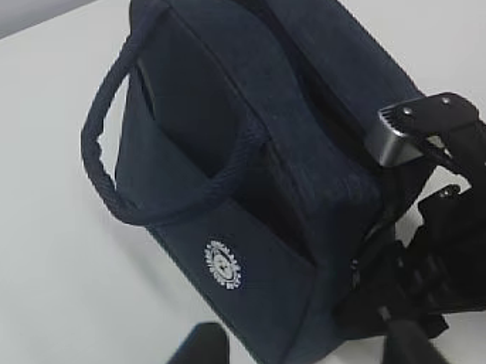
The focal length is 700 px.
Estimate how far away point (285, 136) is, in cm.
35.1
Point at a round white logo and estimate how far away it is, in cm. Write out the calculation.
Position in the image: (224, 266)
Opposite edges: (211, 241), (234, 287)
Size in the image = √((234 − 211)² + (287 − 241)²) = 51 px
Physical size ≈ 3.4 cm
Depth = focal length × physical size ÷ size in the image = 700 × 3.4 ÷ 51 = 46.7 cm
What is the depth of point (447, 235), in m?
0.377
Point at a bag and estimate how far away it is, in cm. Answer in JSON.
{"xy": [258, 84], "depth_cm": 36.2}
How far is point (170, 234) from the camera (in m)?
0.475
